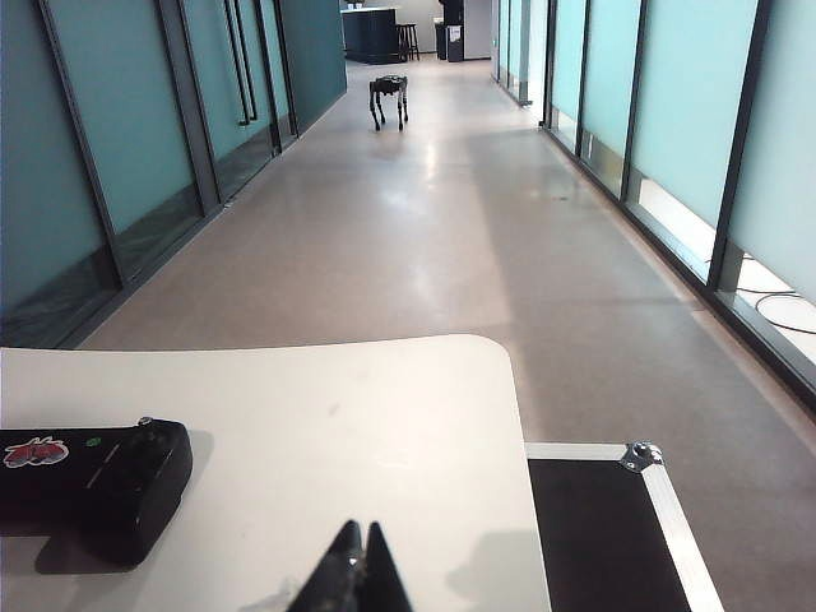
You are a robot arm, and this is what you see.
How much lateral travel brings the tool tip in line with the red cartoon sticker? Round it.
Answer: Left: 0.27 meters
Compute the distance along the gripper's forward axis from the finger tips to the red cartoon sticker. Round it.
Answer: 0.24 meters
